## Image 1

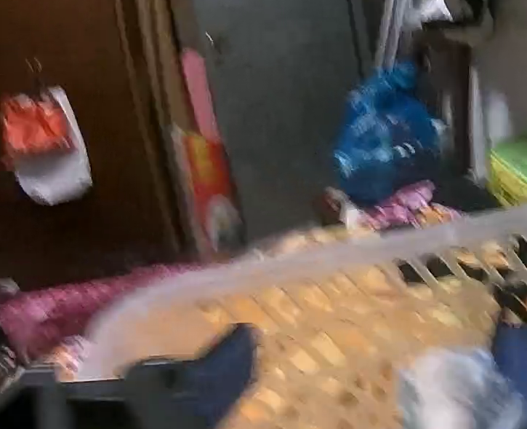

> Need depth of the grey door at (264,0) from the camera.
The camera sees the grey door at (264,0) at a depth of 2.41 m.
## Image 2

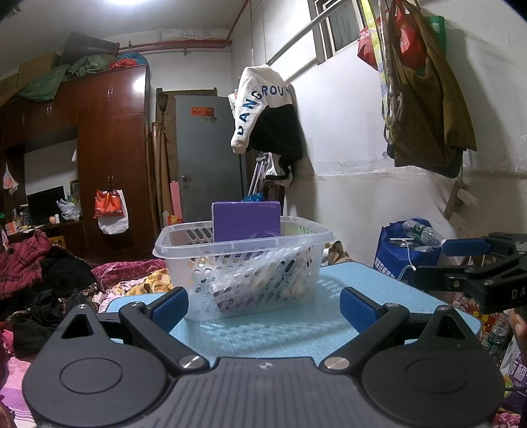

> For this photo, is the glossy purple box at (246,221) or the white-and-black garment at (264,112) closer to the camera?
Of the glossy purple box at (246,221) and the white-and-black garment at (264,112), the one in front from the camera's view is the glossy purple box.
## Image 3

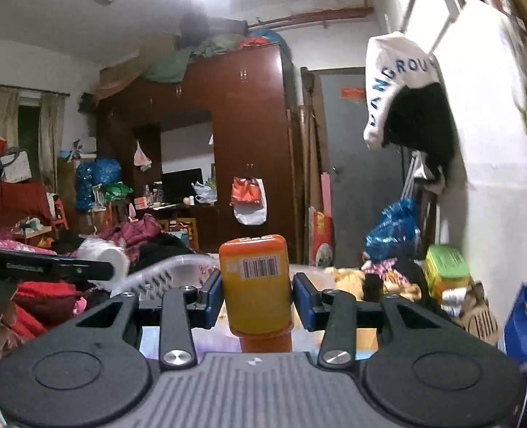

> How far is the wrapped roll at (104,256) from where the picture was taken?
The camera is separated from the wrapped roll at (104,256) by 0.32 m.
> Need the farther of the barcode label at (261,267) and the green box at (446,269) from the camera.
Of the barcode label at (261,267) and the green box at (446,269), the one farther from the camera is the green box.
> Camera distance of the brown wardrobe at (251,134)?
In camera coordinates, the brown wardrobe at (251,134) has a depth of 2.49 m.
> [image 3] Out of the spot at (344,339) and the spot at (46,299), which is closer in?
Looking at the spot at (344,339) and the spot at (46,299), the camera sits closer to the spot at (344,339).
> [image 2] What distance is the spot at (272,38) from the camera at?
The distance between the lens and the spot at (272,38) is 1.58 m.
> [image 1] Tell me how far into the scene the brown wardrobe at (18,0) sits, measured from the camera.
The brown wardrobe at (18,0) sits 1.98 m from the camera.
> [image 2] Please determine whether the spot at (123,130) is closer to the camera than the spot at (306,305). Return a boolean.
False
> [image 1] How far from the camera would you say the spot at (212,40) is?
Along the camera's viewing axis, the spot at (212,40) is 2.43 m out.
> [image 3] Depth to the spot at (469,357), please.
The distance between the camera and the spot at (469,357) comes out to 0.04 m.
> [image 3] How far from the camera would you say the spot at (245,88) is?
The distance from the camera to the spot at (245,88) is 2.43 m.
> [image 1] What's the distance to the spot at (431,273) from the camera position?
The estimated depth of the spot at (431,273) from the camera is 0.26 m.
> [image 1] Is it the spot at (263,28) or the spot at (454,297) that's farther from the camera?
Seen from the camera, of the spot at (263,28) and the spot at (454,297) the further one is the spot at (263,28).
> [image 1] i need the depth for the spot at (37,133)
The spot at (37,133) is at a depth of 2.07 m.
